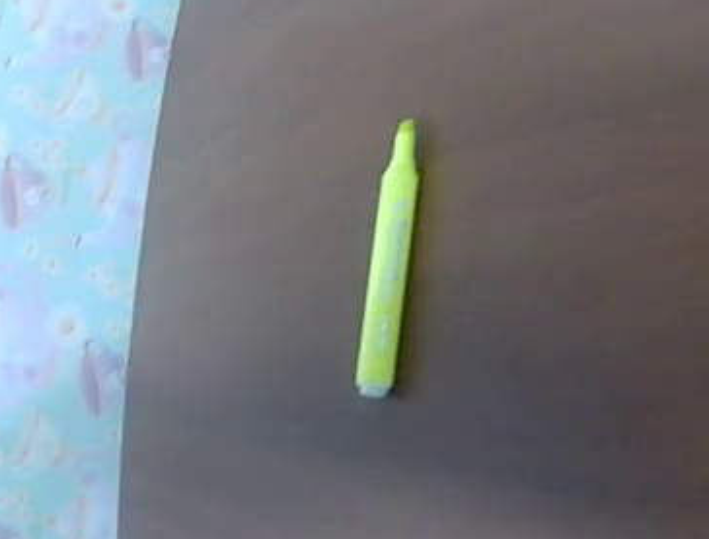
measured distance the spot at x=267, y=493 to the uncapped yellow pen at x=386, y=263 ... 16.3 cm.
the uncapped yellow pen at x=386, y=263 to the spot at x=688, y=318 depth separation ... 12.1 cm.
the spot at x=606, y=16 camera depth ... 28.6 cm.
